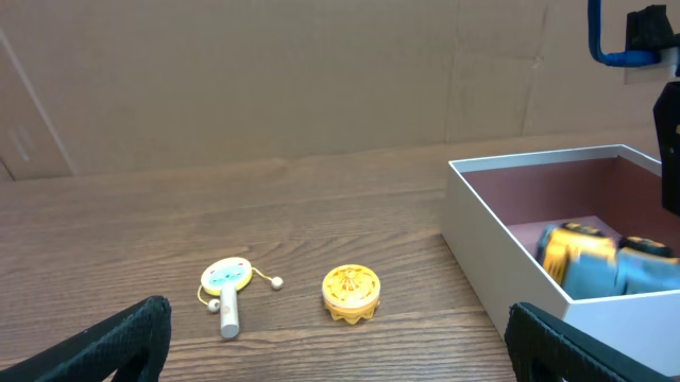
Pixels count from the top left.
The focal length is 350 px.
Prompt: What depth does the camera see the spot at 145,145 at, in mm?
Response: 591 mm, roughly.

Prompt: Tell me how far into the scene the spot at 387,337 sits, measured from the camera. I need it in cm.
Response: Looks like 28.2 cm.

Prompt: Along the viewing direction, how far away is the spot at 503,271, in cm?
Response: Roughly 25.8 cm.

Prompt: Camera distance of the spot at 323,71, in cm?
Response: Somewhere near 55.1 cm.

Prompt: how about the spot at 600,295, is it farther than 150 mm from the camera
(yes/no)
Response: yes

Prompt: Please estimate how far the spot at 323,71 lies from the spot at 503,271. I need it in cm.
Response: I'd say 41.5 cm.

